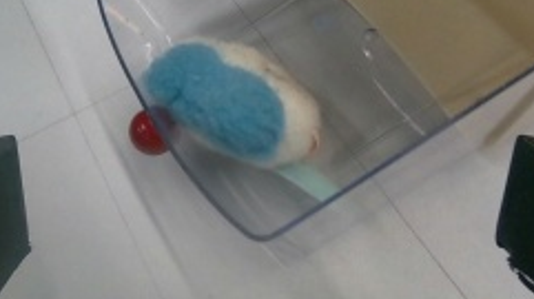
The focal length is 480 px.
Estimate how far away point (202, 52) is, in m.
0.162
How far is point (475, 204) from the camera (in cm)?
17.7
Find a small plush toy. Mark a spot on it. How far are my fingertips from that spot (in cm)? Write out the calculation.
Where the fingertips would meet: pixel (254, 151), depth ≈ 11.2 cm
Small plush toy: pixel (229, 94), depth ≈ 15.1 cm
Forward = object depth − fingertip depth = 15.1 − 11.2 = 3.9 cm
Right of the fingertips ≈ -0.5 cm
Down from the fingertips ≈ -1.6 cm
Straight-line distance = √(forward² + right² + down²) = √(3.9² + (-0.5)² + (-1.6)²) = 4.2 cm
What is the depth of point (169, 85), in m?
0.156
